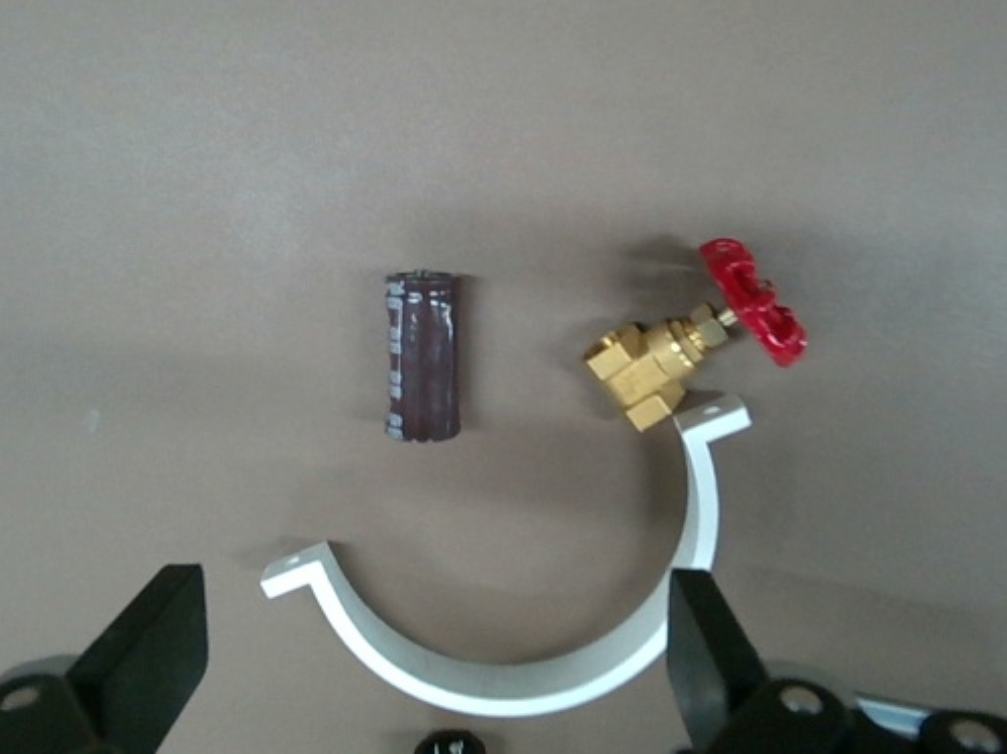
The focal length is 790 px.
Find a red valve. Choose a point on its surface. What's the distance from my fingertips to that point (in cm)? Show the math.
Where the fingertips would meet: at (436, 610), depth ≈ 16.4 cm
Red valve: at (751, 296), depth ≈ 26.7 cm
Ahead = object depth - fingertip depth = 26.7 - 16.4 = 10.3 cm
Right of the fingertips ≈ 10.1 cm
Down from the fingertips ≈ -6.8 cm
Straight-line distance = √(ahead² + right² + down²) = √(10.3² + 10.1² + (-6.8)²) = 15.9 cm
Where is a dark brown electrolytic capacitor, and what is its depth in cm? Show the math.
Position in the image: (419, 296)
Opposite edges: (423, 271), (423, 441)
Size in the image = 441 - 271 = 170 px
Real size ≈ 6.3 cm
Depth = focal length × real size / size in the image = 790 × 6.3 / 170 = 29.3 cm
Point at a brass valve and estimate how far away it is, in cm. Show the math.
Position in the image: (644, 364)
Opposite edges: (618, 407), (770, 286)
Size in the image = √((770 - 618)² + (407 - 286)²) = 194 px
Real size ≈ 7.1 cm
Depth = focal length × real size / size in the image = 790 × 7.1 / 194 = 28.9 cm
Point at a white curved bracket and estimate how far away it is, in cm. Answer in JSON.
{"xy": [557, 684], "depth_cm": 31.1}
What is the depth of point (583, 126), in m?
0.302
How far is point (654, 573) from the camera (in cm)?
32.3
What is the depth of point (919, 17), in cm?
29.3
